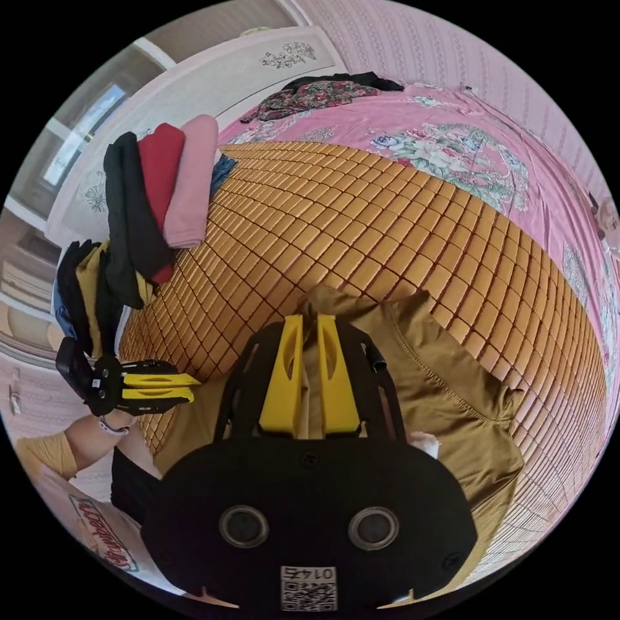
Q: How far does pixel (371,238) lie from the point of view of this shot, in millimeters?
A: roughly 197mm
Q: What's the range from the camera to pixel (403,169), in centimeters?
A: roughly 21cm
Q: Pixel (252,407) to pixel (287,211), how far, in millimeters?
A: roughly 264mm
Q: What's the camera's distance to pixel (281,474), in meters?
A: roughly 0.04m
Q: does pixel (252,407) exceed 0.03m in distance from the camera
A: yes
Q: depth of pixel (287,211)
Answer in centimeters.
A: roughly 25cm
